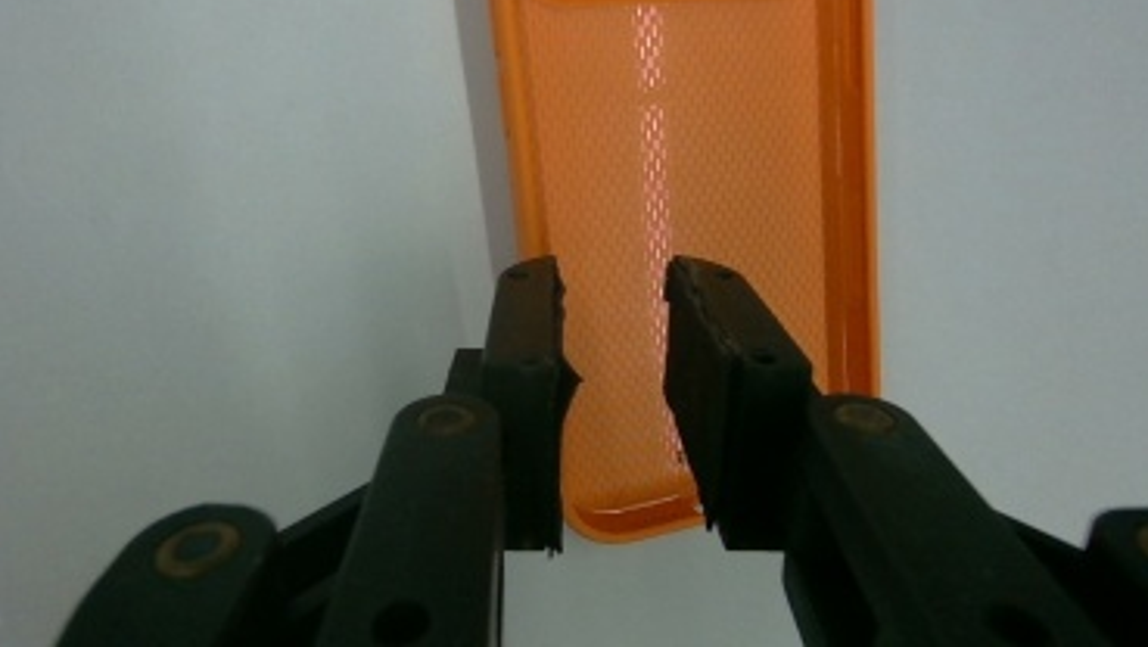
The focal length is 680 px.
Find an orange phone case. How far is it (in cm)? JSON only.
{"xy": [686, 69], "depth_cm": 13.7}
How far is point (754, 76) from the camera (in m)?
0.140
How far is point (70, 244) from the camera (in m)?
0.116
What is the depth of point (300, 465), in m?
0.129
